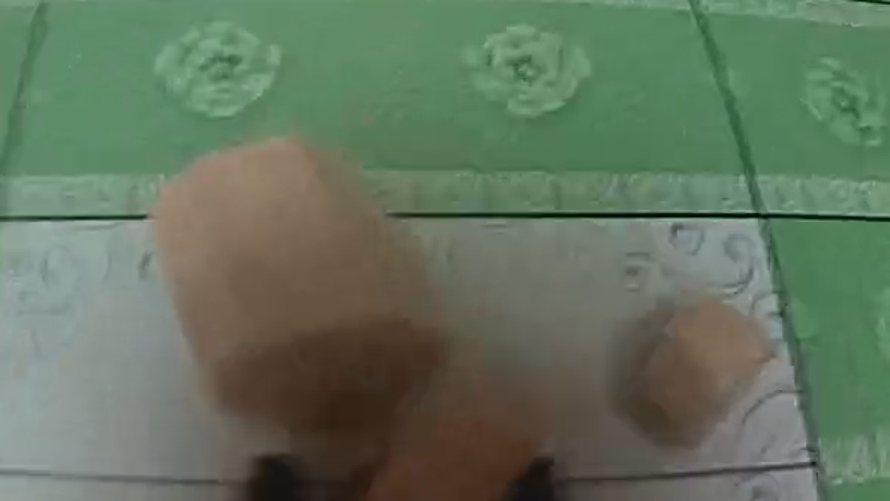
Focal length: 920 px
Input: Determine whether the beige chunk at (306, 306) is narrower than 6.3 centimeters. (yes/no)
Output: yes
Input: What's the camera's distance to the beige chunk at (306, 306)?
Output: approximately 11.3 centimeters
